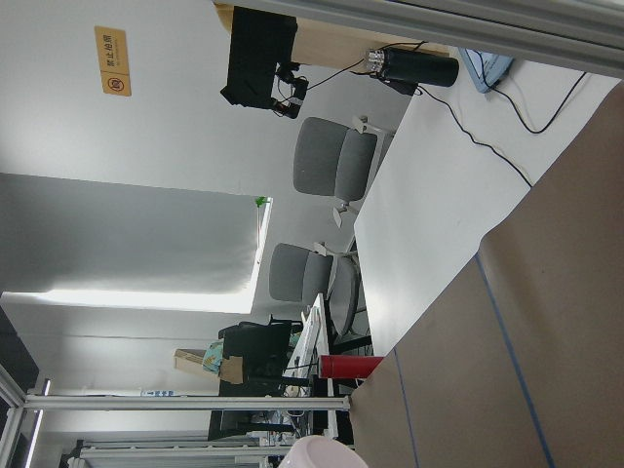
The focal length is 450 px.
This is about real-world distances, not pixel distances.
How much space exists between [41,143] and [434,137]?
2661 mm

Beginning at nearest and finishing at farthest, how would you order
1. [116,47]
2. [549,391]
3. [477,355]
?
[549,391]
[477,355]
[116,47]

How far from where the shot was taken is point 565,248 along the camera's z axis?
586mm

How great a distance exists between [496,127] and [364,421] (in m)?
0.846

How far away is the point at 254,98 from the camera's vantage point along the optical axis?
121.3 centimetres

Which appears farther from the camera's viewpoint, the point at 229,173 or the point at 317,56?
the point at 229,173

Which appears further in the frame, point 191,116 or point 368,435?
point 191,116

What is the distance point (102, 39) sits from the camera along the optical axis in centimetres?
239.0

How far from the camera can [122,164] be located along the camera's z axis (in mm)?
3049

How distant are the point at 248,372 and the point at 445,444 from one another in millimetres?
1497

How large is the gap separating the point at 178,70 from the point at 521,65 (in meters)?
2.145

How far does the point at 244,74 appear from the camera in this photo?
1154mm

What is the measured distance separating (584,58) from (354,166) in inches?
78.55

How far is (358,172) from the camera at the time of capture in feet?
8.074

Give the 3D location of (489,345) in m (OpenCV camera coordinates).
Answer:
(0.285, 0.183, 0.728)

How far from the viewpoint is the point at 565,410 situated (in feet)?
1.853

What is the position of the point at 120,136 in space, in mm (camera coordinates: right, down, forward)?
(-1228, -609, 2872)

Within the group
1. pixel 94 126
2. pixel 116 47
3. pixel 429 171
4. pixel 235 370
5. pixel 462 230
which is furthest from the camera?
pixel 94 126

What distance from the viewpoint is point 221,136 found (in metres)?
2.944

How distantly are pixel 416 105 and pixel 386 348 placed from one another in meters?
0.737

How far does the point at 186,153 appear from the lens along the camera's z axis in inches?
119.06

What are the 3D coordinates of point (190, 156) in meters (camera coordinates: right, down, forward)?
(-0.828, -0.514, 3.049)

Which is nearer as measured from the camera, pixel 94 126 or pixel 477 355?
pixel 477 355
